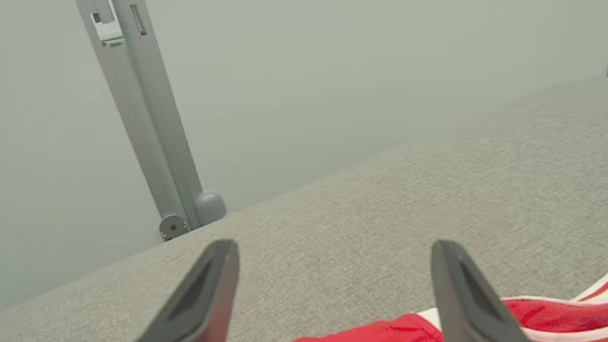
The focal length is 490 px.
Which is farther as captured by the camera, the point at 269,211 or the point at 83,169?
the point at 83,169

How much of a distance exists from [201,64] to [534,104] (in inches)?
16.06

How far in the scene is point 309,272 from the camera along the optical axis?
0.995 ft

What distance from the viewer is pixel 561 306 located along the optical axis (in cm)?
22.6

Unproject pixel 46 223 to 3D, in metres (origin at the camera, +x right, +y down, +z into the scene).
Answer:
(-0.323, 0.065, 0.609)

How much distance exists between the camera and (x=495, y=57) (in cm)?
89.3

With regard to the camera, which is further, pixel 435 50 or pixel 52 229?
pixel 435 50

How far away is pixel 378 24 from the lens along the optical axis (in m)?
0.759

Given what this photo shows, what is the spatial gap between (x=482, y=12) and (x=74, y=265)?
2.480 ft

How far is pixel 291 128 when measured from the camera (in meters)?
0.751

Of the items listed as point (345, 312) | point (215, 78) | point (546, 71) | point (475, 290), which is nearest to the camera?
point (475, 290)

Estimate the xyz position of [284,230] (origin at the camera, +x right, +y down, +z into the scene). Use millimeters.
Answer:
(-14, 43, 357)

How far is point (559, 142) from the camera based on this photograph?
42.2 cm

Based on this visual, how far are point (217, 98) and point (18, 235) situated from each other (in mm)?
305

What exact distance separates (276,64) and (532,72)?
54.6 cm

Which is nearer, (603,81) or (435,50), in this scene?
(603,81)

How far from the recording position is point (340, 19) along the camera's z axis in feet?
2.378

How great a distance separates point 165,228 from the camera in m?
0.695

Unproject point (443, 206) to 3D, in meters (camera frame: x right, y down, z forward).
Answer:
(0.103, 0.025, 0.351)

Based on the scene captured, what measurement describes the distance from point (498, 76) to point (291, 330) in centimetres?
79.5

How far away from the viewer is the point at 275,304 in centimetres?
28.1

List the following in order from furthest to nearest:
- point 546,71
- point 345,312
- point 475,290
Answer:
point 546,71 > point 345,312 > point 475,290

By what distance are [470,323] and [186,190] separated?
64.6 cm
